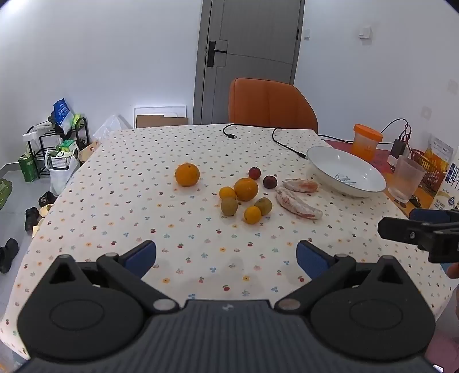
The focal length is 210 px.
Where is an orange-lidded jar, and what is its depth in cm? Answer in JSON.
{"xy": [367, 137], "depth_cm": 52.9}
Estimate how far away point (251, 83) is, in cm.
77.8
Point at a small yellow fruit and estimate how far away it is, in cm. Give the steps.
Location: (252, 215)
Endpoints: (252, 206), (252, 223)
Apparent size = 223 - 206 = 17 px
Real size ~ 2.5 cm
Distance from the camera = focal length * real size / apparent size = 210 * 2.5 / 17 = 30.9 cm
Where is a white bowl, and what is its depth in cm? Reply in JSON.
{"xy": [348, 174], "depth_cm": 47.4}
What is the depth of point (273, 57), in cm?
159.5
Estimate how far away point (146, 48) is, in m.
1.36
